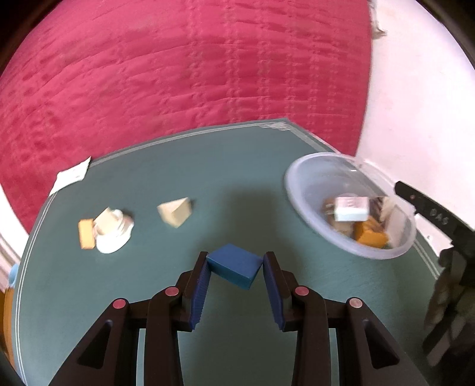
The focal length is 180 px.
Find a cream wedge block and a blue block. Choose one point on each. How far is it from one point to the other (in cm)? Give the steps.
Cream wedge block: pixel (175, 211), depth ≈ 21.8 cm
Blue block: pixel (234, 265), depth ≈ 10.6 cm
Offset across the image ≈ 8.2 cm
Depth offset = 21.8 - 10.6 = 11.2 cm
Straight-line distance = √(offset across the image² + depth offset²) = √(8.2² + 11.2²) = 13.9 cm
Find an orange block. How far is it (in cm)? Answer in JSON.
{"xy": [86, 233], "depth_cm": 20.2}
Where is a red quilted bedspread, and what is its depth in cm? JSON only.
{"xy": [177, 65], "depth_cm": 35.6}
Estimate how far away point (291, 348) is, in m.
0.127
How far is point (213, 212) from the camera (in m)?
0.252
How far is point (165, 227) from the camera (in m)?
0.235
